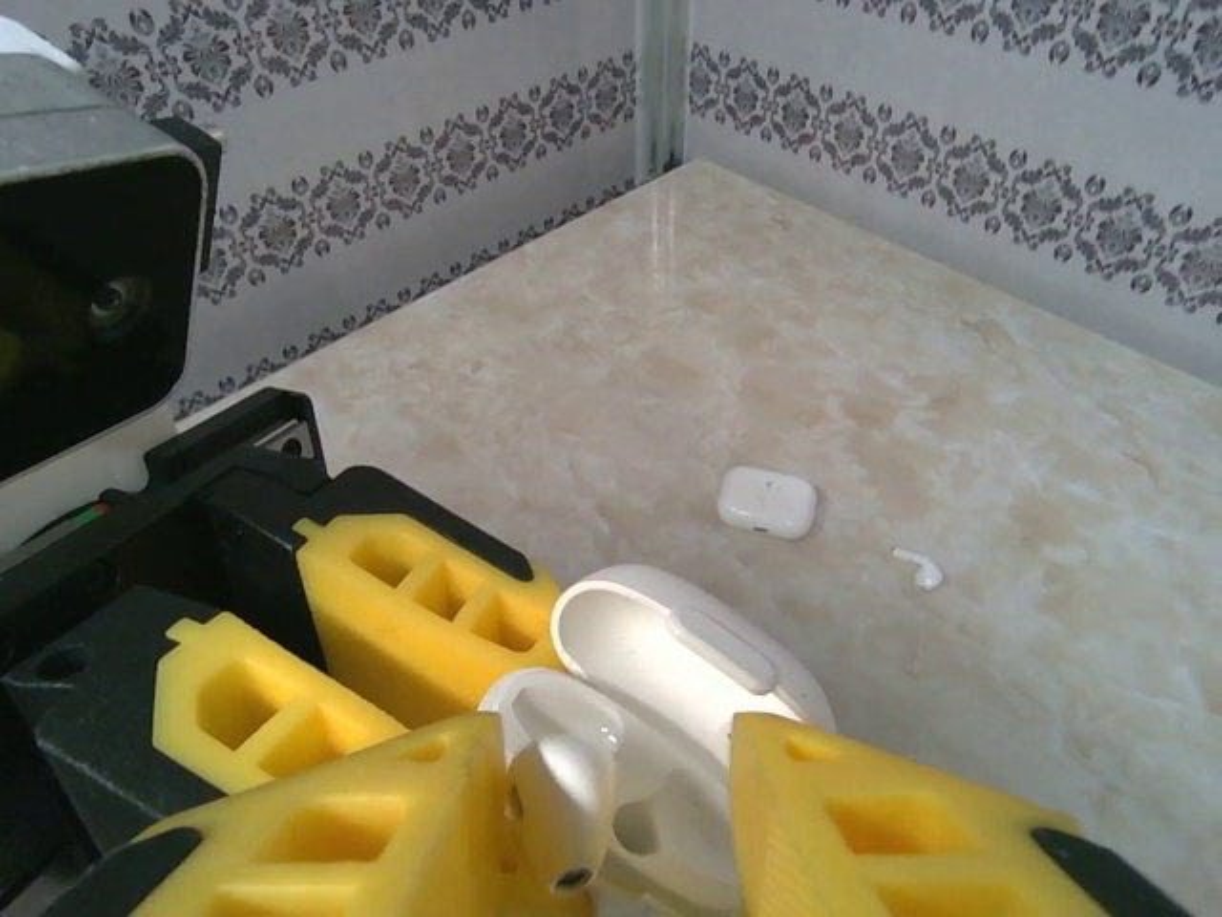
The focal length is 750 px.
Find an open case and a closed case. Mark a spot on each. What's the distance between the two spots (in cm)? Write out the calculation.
Open case: at (659, 736), depth: about 10.5 cm
Closed case: at (766, 501), depth: about 46.1 cm
Difference in the image plane: about 9.0 cm
Depth difference = 46.1 - 10.5 = 35.6 cm
Distance = sqrt(difference in the image plane^2 + depth difference^2) = sqrt(9.0^2 + 35.6^2) = 36.7 cm
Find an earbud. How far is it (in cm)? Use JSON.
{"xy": [560, 807], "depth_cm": 8.8}
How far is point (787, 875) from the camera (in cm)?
6.7
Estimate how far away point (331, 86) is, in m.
0.57
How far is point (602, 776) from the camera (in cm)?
9.0
